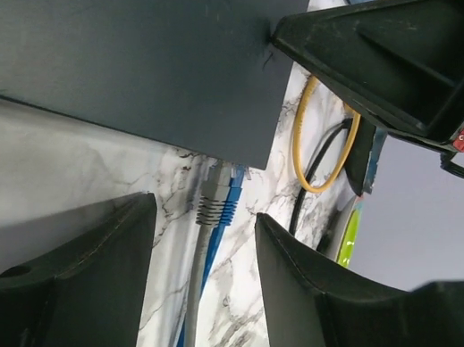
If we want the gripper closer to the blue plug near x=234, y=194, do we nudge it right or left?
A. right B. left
A

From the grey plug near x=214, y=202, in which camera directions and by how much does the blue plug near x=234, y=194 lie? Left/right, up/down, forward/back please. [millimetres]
right: 11 mm, up: 3 mm, forward: 17 mm

